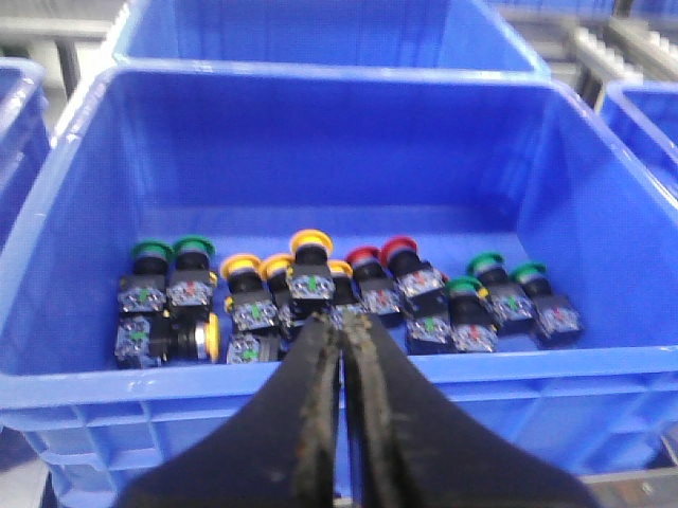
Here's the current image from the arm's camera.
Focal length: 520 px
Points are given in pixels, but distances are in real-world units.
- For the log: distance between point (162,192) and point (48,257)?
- Approx. 23.5cm.
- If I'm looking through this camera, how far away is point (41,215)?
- Approx. 30.3cm.
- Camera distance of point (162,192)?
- Approx. 53.2cm.
